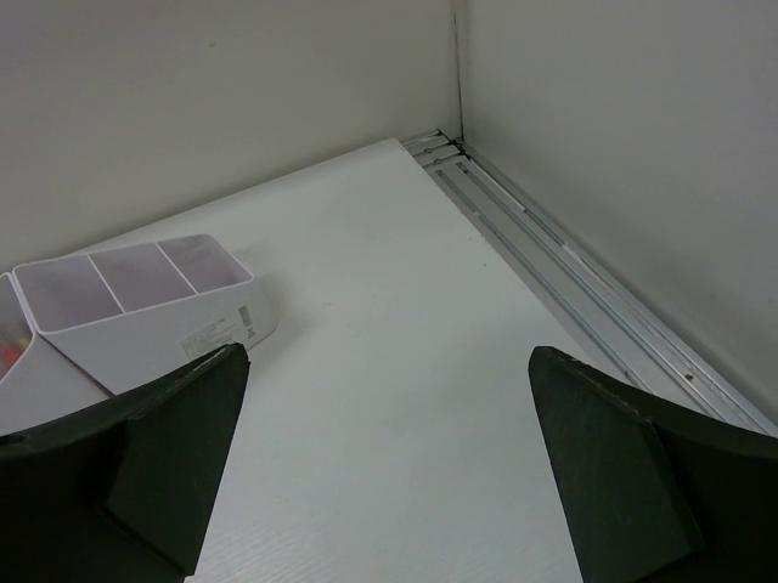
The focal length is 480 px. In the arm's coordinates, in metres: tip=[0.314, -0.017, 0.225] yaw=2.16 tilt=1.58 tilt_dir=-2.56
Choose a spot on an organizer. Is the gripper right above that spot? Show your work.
Organizer: pixel (130, 312)
Spot straight below the gripper: (435, 545)
Offset right in the picture: about -0.203 m
Offset up in the picture: about 0.132 m
Picture right, in the arm's axes = (cos(yaw), sin(yaw)) = (cos(2.16), sin(2.16)) = (-0.556, 0.831)
Picture up, in the arm's axes = (-sin(yaw), cos(yaw)) = (-0.831, -0.556)
Move = offset right * picture right + offset up * picture up = -0.203 * (-0.556, 0.831) + 0.132 * (-0.831, -0.556) = (0.003, -0.242) m
New position = tip + move = (0.314, -0.017) + (0.003, -0.242) = (0.317, -0.259) m
Distance to move = sqrt(0.003^2 + (-0.242)^2) = 0.242 m
Lined up (within 0.02 m)? 0.242 >= 0.02, so no
